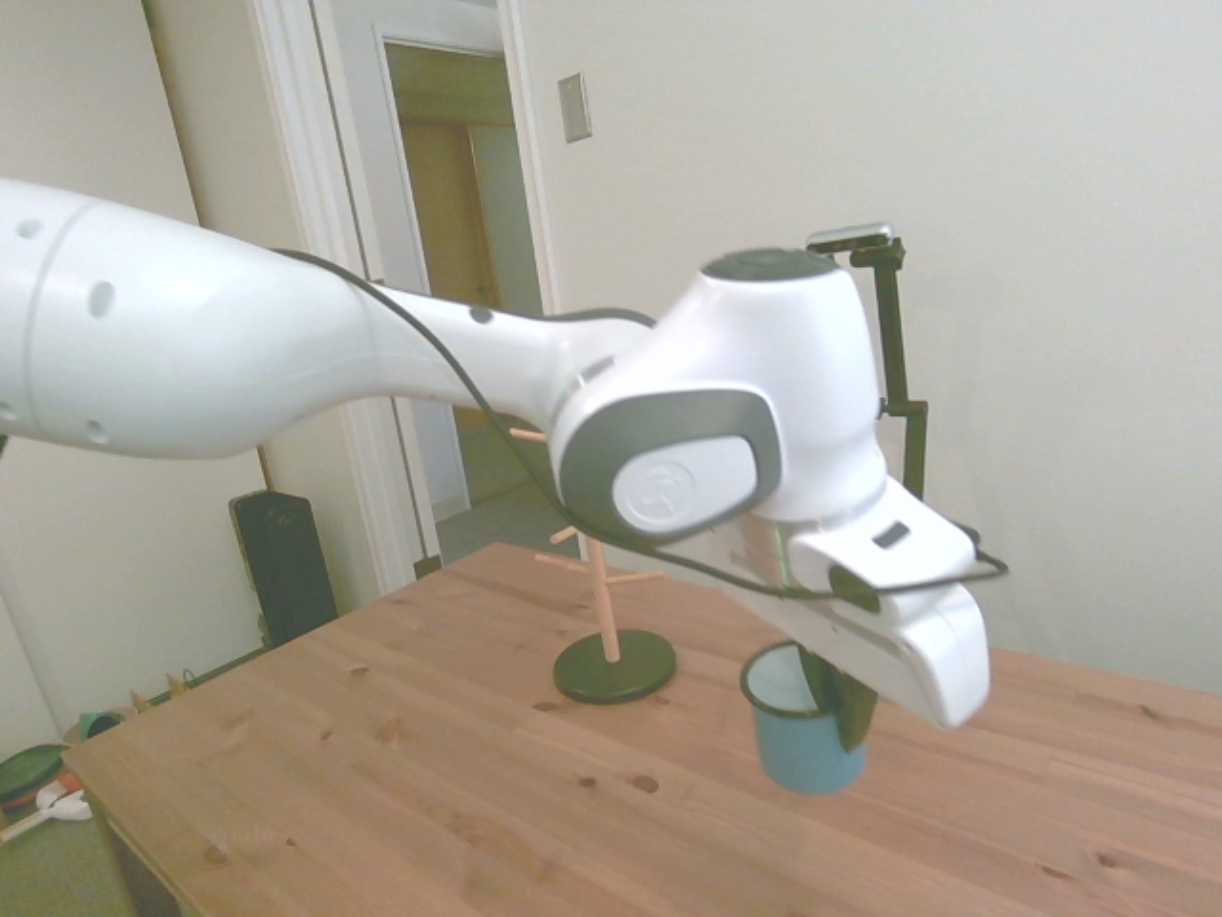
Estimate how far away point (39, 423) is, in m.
0.315
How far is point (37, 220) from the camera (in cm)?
29.8
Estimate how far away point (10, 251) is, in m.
0.289
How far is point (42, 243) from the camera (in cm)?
29.4
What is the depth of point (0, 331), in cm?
28.8
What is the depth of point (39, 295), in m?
0.294
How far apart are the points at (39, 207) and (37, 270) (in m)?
0.032
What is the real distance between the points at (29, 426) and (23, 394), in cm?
2.3
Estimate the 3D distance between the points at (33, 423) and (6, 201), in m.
0.088
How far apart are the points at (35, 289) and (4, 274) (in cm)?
1.1
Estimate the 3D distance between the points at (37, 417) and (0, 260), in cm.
6.3
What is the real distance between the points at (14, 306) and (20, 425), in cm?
5.6
